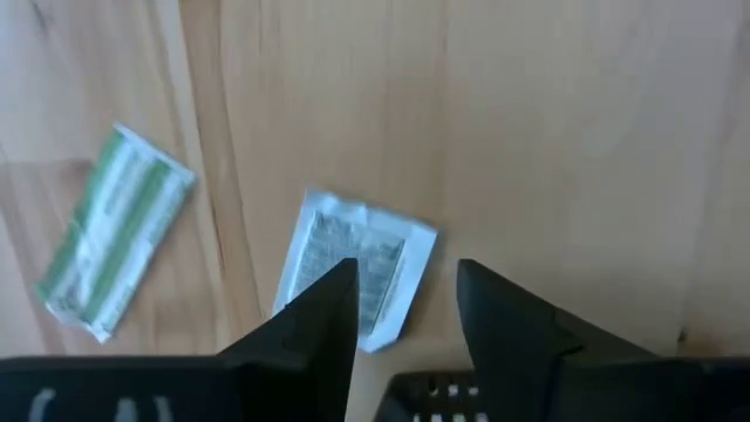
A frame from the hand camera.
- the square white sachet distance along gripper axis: 0.034 meters
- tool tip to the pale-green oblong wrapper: 0.123 meters
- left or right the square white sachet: left
